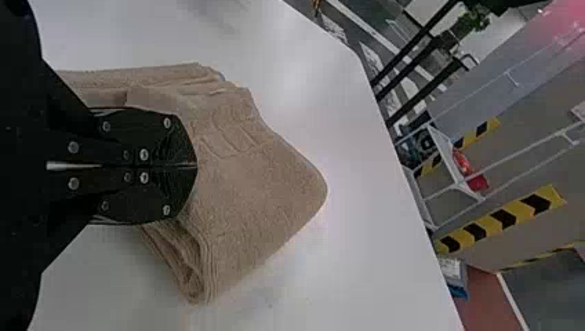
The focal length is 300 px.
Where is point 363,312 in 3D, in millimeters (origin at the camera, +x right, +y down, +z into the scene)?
(67, 149, 300)

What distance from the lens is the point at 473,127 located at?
2.223 meters

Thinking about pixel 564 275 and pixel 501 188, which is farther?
pixel 564 275

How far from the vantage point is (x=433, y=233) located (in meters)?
2.169

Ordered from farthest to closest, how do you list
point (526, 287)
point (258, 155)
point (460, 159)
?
point (526, 287)
point (460, 159)
point (258, 155)

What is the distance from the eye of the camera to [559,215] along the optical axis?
178.0 cm

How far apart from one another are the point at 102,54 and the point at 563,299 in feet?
14.203

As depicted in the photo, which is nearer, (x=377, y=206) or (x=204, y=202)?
(x=204, y=202)

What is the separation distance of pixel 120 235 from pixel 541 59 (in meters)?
2.510

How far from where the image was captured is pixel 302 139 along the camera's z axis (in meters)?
0.419

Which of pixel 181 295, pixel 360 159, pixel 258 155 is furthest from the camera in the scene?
pixel 360 159

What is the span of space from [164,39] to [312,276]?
12.99 inches

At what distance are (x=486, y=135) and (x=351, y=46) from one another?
8.132ft

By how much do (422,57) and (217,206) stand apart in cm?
242.2

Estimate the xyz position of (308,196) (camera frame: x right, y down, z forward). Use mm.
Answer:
(11, 31, 285)

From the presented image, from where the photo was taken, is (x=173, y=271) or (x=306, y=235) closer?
(x=173, y=271)

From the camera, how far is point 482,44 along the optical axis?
804.7 centimetres

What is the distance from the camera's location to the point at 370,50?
4.565 meters

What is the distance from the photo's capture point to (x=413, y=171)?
248.6 cm

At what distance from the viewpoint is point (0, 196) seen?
0.305 ft

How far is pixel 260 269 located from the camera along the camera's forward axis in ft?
0.851

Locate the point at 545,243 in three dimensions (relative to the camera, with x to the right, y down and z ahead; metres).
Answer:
(1.732, 0.552, 2.066)

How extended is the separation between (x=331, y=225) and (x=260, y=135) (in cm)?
13.6
